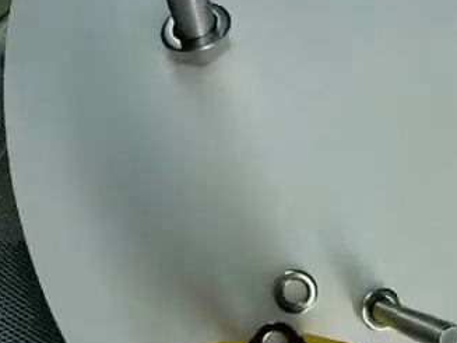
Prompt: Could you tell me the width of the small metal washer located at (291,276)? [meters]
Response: 0.019 m

